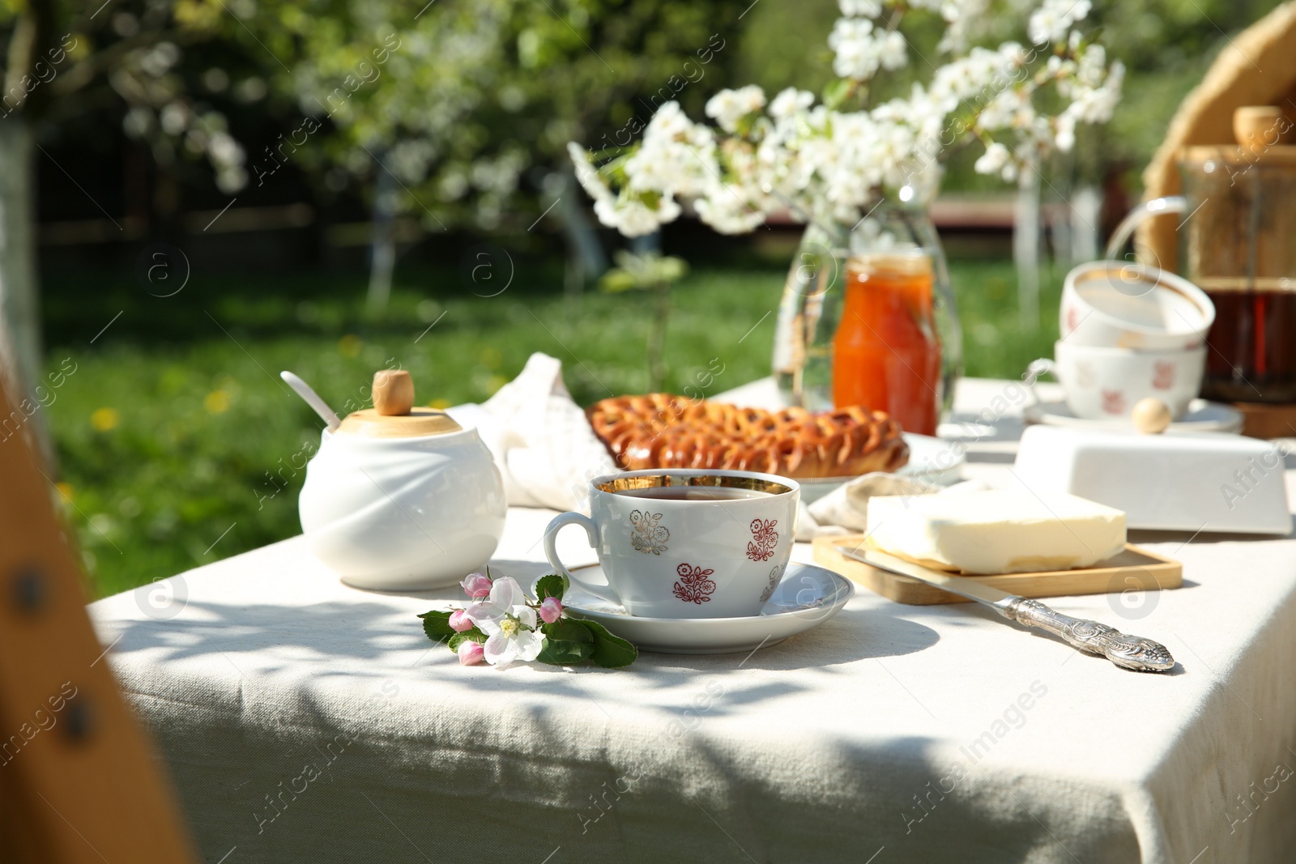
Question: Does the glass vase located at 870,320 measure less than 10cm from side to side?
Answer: No

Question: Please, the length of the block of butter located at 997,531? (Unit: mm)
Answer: About 140mm

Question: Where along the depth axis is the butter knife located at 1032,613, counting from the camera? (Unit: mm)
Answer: About 965mm

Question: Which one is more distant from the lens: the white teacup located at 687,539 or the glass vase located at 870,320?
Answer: The glass vase

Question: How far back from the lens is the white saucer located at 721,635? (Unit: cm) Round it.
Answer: About 92cm

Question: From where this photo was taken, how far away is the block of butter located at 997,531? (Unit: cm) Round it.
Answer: About 103cm

